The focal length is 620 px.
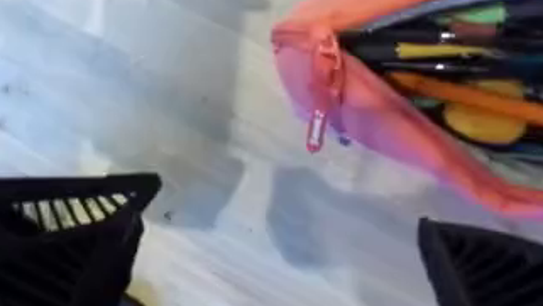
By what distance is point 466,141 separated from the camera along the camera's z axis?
330 millimetres

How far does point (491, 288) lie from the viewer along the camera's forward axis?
144 mm

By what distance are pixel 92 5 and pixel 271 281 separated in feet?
0.717

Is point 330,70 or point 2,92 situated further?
point 2,92

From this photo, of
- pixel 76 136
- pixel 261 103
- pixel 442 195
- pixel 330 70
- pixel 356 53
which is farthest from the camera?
pixel 76 136

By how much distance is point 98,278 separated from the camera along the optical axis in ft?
0.510

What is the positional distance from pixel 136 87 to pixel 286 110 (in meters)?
0.104

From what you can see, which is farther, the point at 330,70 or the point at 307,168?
the point at 307,168

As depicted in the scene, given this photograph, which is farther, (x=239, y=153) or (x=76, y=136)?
(x=76, y=136)

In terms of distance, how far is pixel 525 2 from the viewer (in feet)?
0.964

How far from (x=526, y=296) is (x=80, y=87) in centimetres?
35.1

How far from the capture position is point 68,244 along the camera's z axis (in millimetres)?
162

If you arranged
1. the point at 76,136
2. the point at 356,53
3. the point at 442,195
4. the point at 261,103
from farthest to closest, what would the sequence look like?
1. the point at 76,136
2. the point at 261,103
3. the point at 442,195
4. the point at 356,53

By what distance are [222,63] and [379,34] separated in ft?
0.396

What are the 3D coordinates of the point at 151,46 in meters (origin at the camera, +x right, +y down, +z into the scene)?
(-0.079, -0.070, 0.409)

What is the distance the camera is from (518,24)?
304 millimetres

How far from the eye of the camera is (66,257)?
0.160 m

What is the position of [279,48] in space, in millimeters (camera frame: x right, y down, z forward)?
(4, -54, 322)

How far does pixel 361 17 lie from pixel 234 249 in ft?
0.617

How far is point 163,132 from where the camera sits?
0.412 m

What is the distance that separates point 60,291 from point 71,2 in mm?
317

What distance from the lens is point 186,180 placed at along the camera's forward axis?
1.345 feet

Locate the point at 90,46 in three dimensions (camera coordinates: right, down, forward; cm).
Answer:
(-12.2, -7.2, 42.1)
